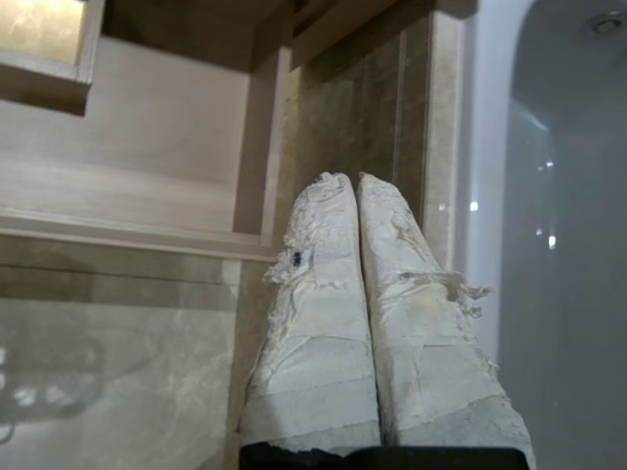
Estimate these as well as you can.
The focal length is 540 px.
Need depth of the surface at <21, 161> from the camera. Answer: ~28.5 in
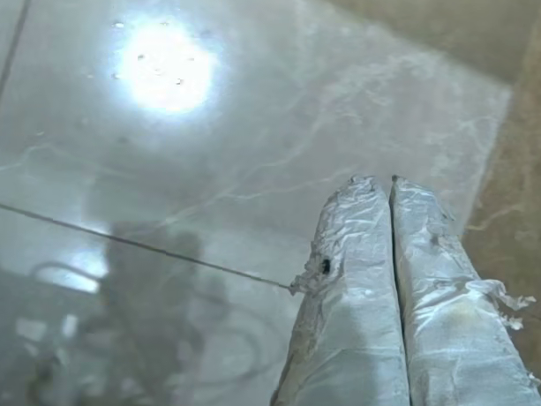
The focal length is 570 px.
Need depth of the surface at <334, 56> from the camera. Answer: ~26.3 in
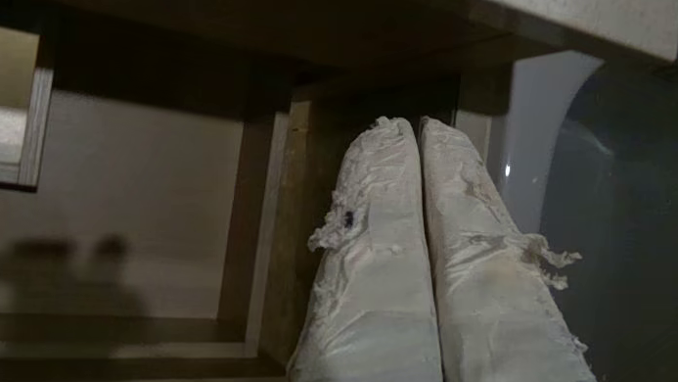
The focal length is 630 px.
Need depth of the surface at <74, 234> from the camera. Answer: ~31.4 in
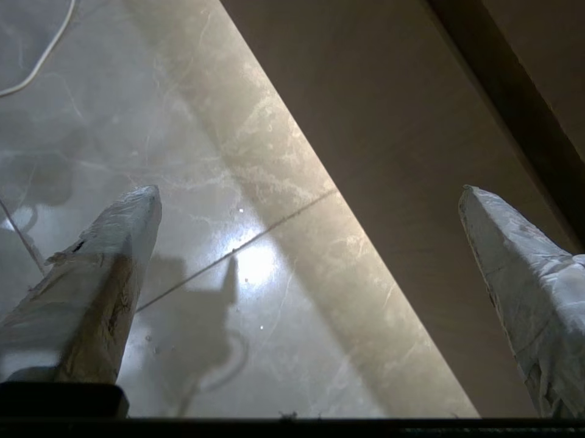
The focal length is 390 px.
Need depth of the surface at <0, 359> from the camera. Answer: ~2.7 in
